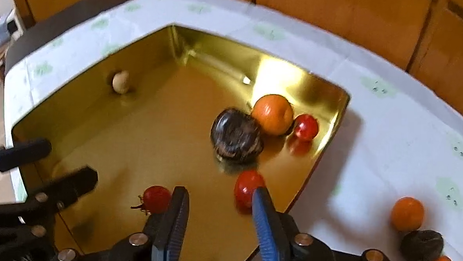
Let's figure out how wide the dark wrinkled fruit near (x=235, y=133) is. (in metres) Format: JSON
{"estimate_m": 0.045}
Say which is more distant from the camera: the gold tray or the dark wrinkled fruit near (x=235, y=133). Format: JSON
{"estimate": "gold tray"}
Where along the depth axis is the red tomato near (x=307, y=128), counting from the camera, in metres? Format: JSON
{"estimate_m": 0.231}
